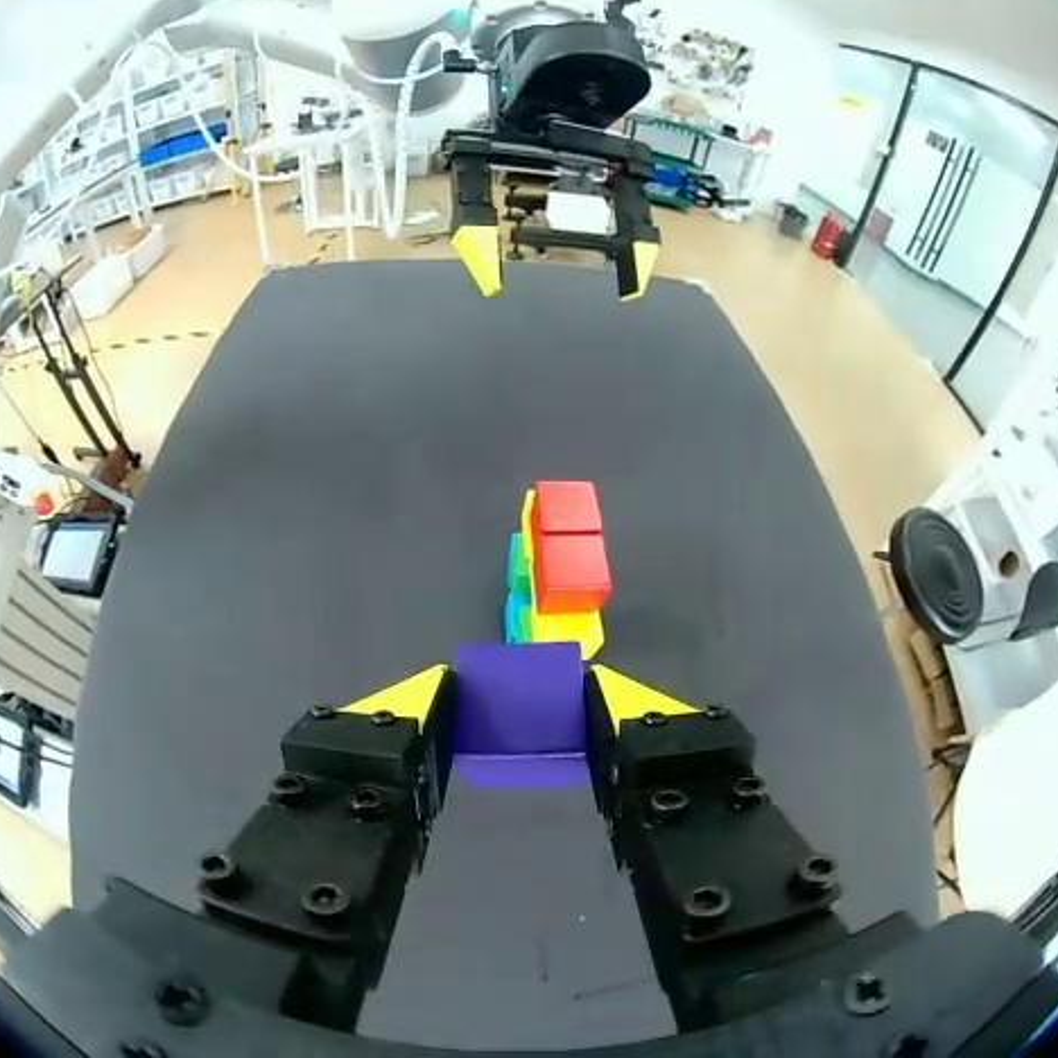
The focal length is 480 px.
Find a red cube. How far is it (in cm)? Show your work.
Position in the image: (570, 561)
Endpoints: (573, 534), (573, 611)
Span in the image = 611 − 534 = 77 px
Actual span ≈ 3.6 cm
Distance from the camera = focal length × actual span / span in the image = 480 × 3.6 / 77 = 22.4 cm
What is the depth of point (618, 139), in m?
0.236
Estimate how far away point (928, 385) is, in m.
2.303
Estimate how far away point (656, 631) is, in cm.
32.7
